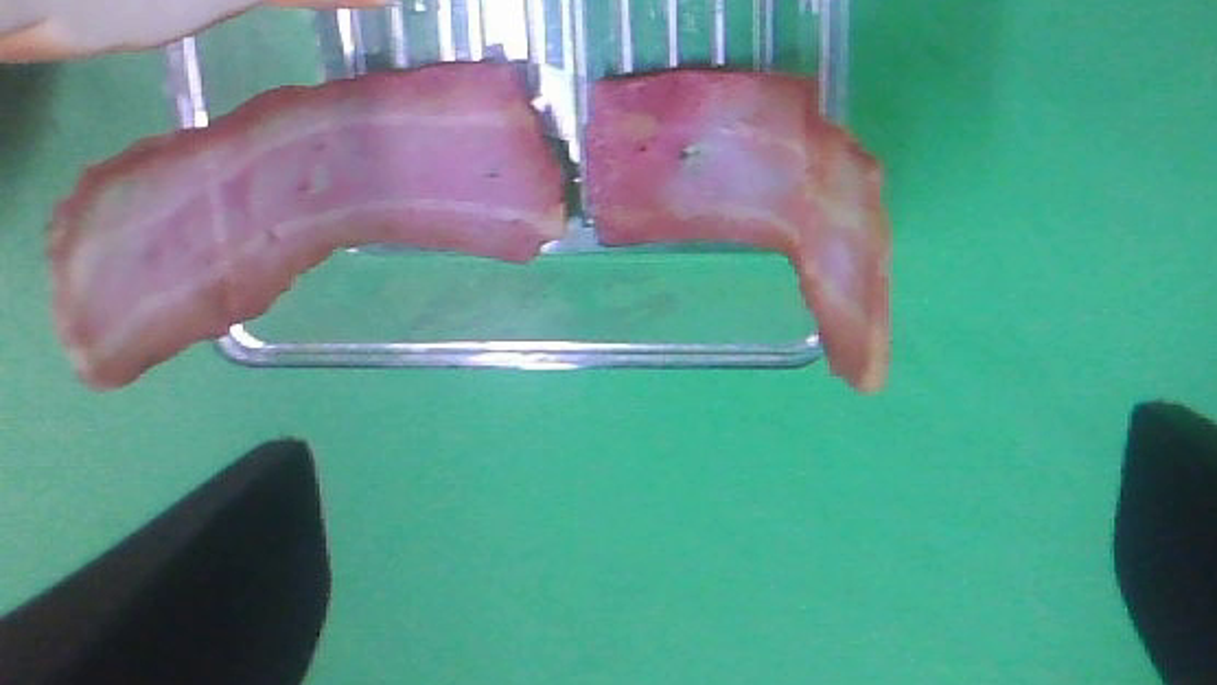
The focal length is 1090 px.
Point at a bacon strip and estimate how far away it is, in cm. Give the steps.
Pixel: (178, 239)
Opposite edges: (52, 282), (540, 131)
Apparent span = √((540 − 52)² + (282 − 131)²) = 511 px
Actual span ≈ 10.5 cm
Distance = focal length × actual span ÷ apparent span = 1090 × 10.5 ÷ 511 = 22.4 cm
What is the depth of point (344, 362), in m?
0.235
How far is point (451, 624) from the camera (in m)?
0.318
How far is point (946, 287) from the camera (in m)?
0.270
